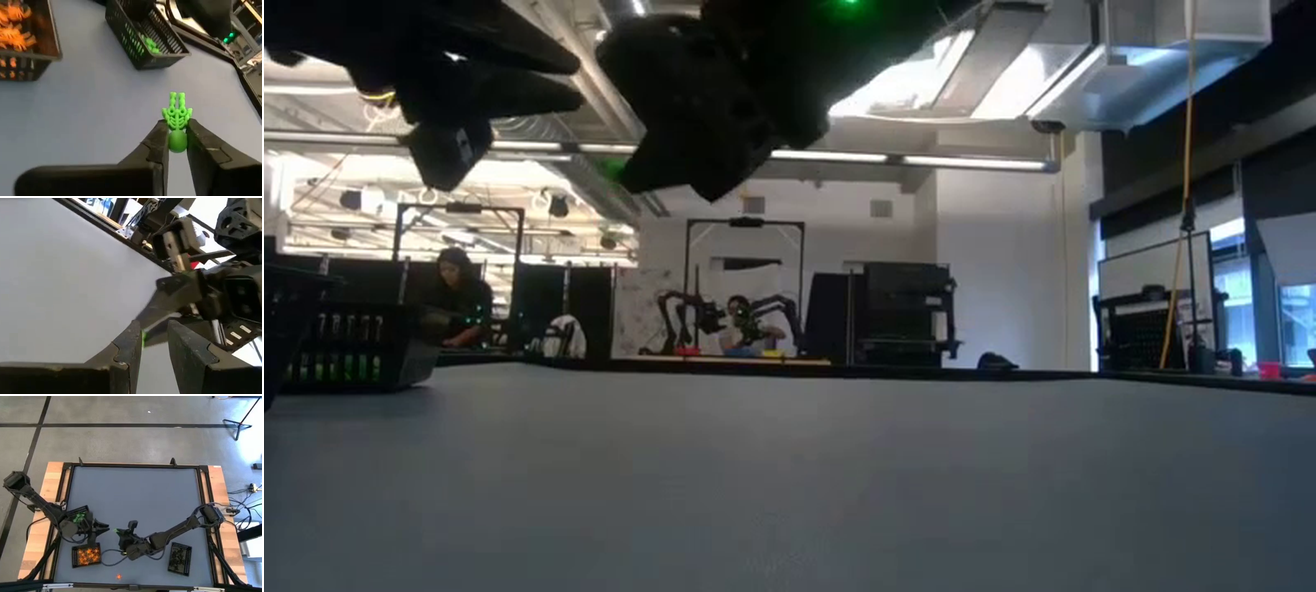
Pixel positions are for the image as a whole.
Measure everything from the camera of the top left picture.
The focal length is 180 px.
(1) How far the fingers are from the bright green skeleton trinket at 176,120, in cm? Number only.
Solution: 0.7
